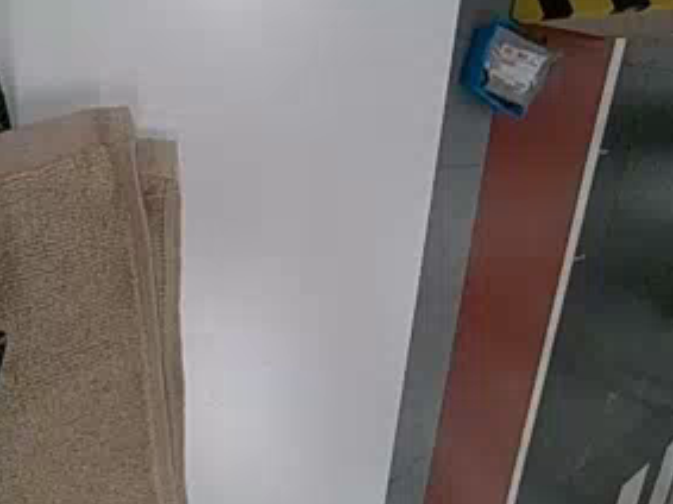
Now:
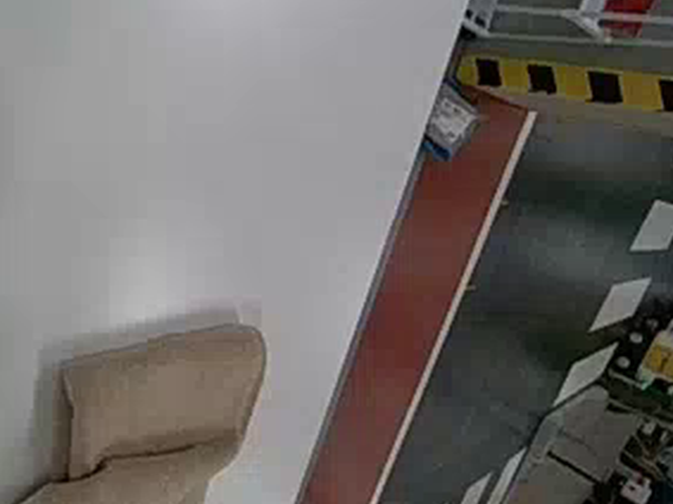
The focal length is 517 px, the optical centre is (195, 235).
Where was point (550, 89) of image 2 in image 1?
[641, 2]
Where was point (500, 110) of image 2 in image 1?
[577, 45]
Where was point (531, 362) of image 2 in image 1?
[671, 326]
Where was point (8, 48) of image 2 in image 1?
out of view
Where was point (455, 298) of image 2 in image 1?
[562, 272]
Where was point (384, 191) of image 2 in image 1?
[403, 173]
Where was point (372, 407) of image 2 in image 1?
[483, 412]
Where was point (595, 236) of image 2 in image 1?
out of view
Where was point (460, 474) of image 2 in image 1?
[608, 470]
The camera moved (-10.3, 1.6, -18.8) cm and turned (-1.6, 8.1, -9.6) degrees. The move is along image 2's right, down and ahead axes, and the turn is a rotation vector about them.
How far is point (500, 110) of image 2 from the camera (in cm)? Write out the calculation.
In image 1: (577, 45)
Lens distortion: small
Corrected for the turn = (577, 45) rotated by (1.6, -8.1, 9.6) degrees = (501, 102)
Disparity in y = 102 - 110 = -8 px, too small to triangulate
Depth ≈ 240.5 cm
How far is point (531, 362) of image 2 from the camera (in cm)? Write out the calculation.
In image 1: (671, 326)
Lens distortion: small
Corrected for the turn = (671, 326) rotated by (1.6, -8.1, 9.6) degrees = (531, 366)
Disparity in y = 366 - 362 = 4 px, too small to triangulate
Depth ≈ 447.0 cm
